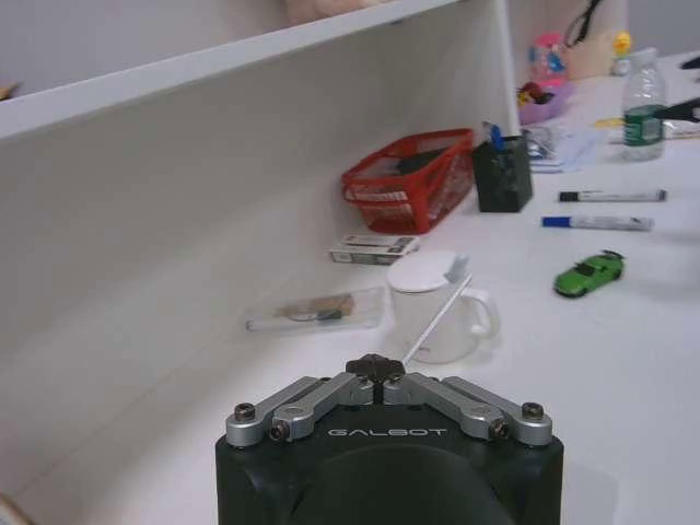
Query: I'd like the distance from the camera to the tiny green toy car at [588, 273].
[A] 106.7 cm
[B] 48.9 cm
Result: B
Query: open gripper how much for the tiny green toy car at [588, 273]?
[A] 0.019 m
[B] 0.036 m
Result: B
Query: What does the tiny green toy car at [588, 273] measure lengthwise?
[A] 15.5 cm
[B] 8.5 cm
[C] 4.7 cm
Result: B
